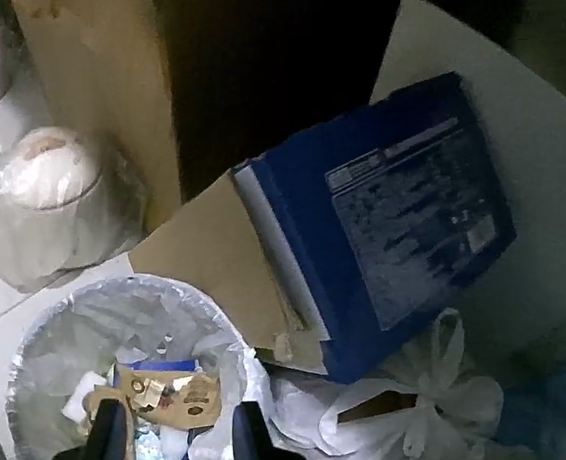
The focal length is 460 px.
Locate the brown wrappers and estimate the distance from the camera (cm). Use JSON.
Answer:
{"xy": [169, 389], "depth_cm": 47.0}

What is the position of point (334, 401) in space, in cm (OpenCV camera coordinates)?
(5.3, 15.6, 39.9)

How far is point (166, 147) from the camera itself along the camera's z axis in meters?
0.556

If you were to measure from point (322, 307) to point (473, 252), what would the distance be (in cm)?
18.0

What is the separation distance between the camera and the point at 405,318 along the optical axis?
0.352 meters

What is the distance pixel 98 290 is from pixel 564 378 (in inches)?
23.14

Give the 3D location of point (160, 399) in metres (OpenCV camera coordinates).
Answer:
(-0.133, 0.189, 0.467)

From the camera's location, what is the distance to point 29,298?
660 millimetres

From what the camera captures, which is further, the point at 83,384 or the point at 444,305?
the point at 83,384

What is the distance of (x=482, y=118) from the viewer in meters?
0.434

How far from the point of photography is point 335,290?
32.3 centimetres

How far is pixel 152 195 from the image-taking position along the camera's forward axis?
2.233 feet

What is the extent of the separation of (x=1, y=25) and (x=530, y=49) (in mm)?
1188

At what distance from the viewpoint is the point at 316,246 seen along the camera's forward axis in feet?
1.043

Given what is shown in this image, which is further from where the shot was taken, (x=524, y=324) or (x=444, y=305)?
(x=524, y=324)

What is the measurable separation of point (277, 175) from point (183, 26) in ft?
0.721

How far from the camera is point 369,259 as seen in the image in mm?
337

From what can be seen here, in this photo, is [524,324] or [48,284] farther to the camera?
[48,284]
